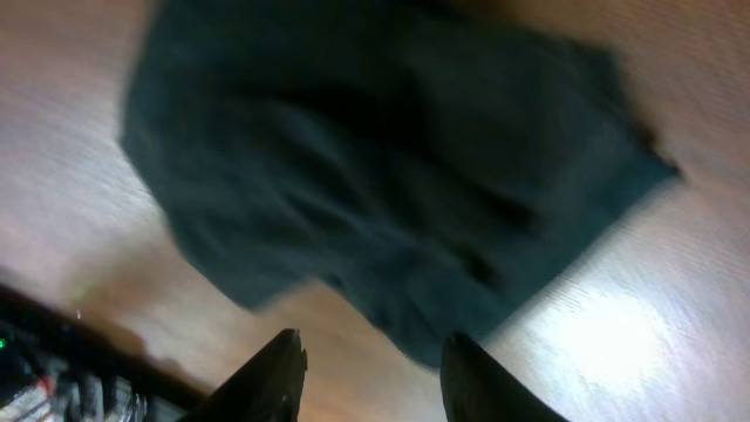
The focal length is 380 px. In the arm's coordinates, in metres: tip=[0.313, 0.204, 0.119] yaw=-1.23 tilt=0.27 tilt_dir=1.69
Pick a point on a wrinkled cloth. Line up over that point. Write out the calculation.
Wrinkled cloth: pixel (381, 145)
Spot straight below the gripper: (430, 203)
Offset right in the image ~ -0.026 m
Offset up in the image ~ 0.028 m
Image right, in the arm's axes = (cos(yaw), sin(yaw)) = (cos(-1.23), sin(-1.23)) = (0.334, -0.942)
Image up, in the arm's axes = (-sin(yaw), cos(yaw)) = (0.942, 0.334)
Move = offset right * image right + offset up * image up = -0.026 * (0.334, -0.942) + 0.028 * (0.942, 0.334) = (0.018, 0.034) m
Goal = tip + move = (0.313, 0.204) + (0.018, 0.034) = (0.331, 0.238) m
Length of the move = sqrt(0.018**2 + 0.034**2) = 0.038 m
Lined up before moving (within 0.02 m)? 0.038 >= 0.02, so no
